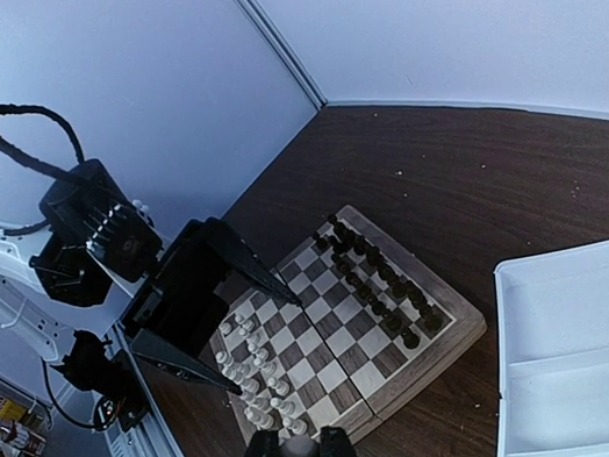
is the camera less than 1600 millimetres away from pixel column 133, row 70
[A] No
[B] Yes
B
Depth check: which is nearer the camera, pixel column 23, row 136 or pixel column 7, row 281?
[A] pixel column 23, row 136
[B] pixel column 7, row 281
B
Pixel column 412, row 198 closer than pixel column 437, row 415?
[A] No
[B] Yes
A
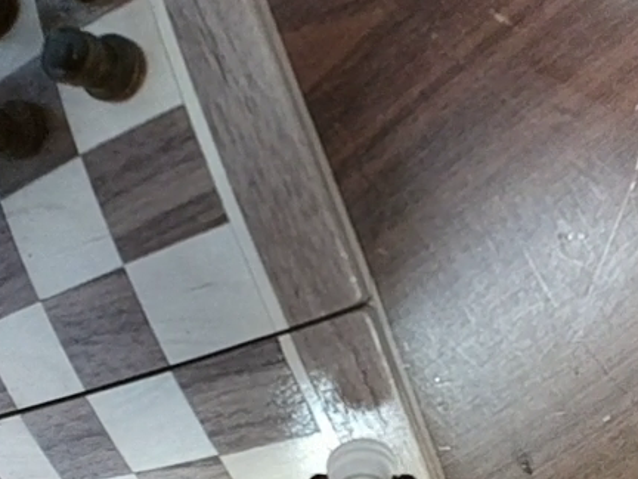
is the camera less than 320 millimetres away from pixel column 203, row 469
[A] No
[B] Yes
B
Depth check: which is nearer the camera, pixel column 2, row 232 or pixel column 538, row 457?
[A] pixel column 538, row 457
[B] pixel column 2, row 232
B
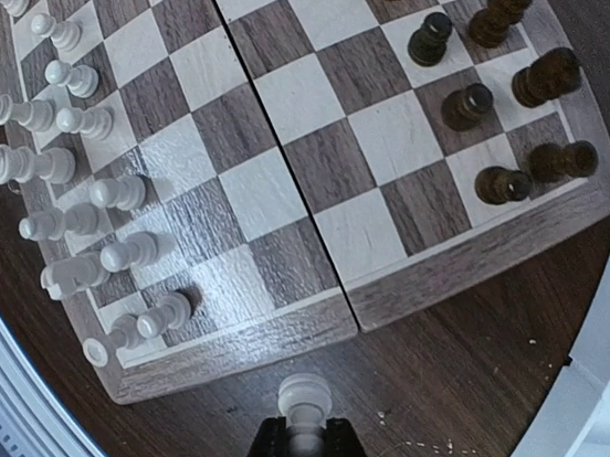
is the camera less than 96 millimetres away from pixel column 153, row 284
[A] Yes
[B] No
B
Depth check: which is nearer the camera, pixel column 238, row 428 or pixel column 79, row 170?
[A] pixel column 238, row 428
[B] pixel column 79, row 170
B
